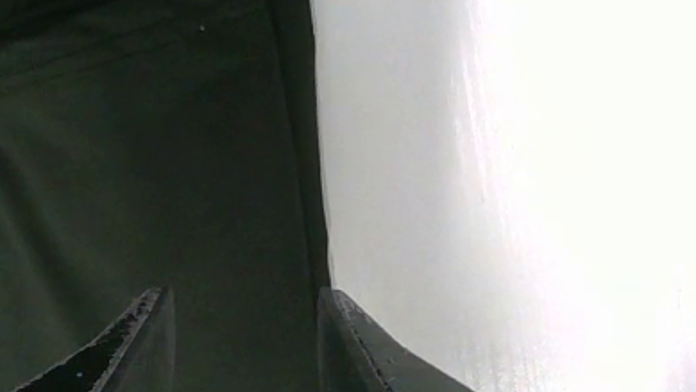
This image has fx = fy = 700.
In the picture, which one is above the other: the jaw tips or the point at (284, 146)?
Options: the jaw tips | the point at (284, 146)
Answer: the point at (284, 146)
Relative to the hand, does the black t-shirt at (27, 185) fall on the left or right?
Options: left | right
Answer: left
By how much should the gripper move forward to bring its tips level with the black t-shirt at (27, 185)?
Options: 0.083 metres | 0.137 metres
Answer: 0.083 metres
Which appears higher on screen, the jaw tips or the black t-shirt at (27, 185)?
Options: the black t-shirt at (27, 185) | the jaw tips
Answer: the black t-shirt at (27, 185)
